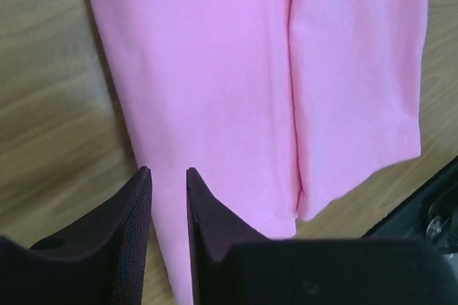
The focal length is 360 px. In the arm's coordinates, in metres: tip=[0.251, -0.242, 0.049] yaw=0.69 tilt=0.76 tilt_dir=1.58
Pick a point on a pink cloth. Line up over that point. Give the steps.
Pink cloth: pixel (263, 25)
Spot straight below the gripper: (134, 151)
Error right in the image ≈ 0.079 m
Error up in the image ≈ 0.057 m
Image right, in the arm's axes = (cos(yaw), sin(yaw)) = (cos(0.69), sin(0.69)) = (0.771, 0.637)
Image up, in the arm's axes = (-sin(yaw), cos(yaw)) = (-0.637, 0.771)
Move = error right × image right + error up × image up = 0.079 × (0.771, 0.637) + 0.057 × (-0.637, 0.771) = (0.025, 0.094) m
Goal = tip + move = (0.251, -0.242) + (0.025, 0.094) = (0.276, -0.148) m
Length of the move = √(0.025² + 0.094²) = 0.097 m
Lined up to begin with (within 0.02 m)? 0.097 ≥ 0.02, so no
